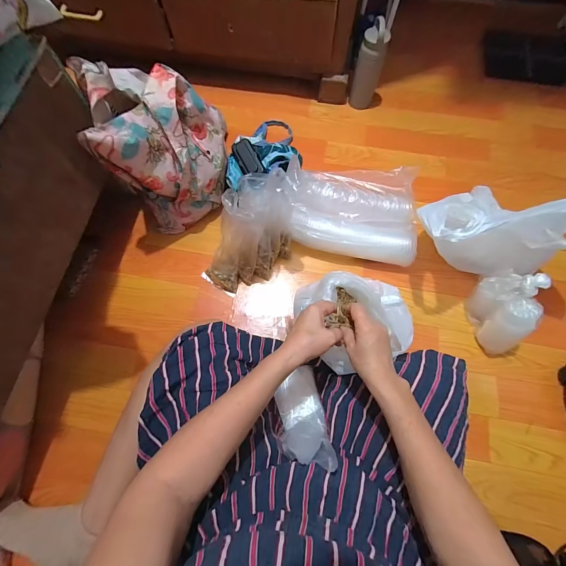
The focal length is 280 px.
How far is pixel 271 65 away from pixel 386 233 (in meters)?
0.595

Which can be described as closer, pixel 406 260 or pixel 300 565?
pixel 300 565

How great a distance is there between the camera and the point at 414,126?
808 millimetres

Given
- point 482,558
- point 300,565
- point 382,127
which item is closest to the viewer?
point 300,565

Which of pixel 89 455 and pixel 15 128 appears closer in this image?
pixel 15 128

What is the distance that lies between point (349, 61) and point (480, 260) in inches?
26.68

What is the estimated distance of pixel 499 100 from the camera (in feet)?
2.774

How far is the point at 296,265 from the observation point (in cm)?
65.6

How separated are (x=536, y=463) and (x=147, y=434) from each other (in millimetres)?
683

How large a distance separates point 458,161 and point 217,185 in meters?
0.650

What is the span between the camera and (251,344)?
1.682ft

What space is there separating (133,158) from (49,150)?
11.1cm

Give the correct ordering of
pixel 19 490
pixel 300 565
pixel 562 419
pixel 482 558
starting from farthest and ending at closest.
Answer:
pixel 562 419, pixel 19 490, pixel 482 558, pixel 300 565

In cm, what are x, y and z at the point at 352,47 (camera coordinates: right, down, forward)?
(19.9, -67.5, 79.9)

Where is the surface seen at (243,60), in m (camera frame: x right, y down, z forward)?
(-0.111, -0.623, 0.781)

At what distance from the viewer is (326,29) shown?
653mm

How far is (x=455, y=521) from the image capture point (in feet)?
0.971

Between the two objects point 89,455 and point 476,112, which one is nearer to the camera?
point 89,455

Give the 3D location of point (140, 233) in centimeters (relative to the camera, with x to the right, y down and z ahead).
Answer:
(-34.6, -12.1, 67.8)

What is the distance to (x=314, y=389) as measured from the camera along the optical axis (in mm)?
518

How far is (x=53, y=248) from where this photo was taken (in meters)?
0.438

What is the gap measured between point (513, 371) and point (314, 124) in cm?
76.8

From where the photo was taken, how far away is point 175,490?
10.97 inches
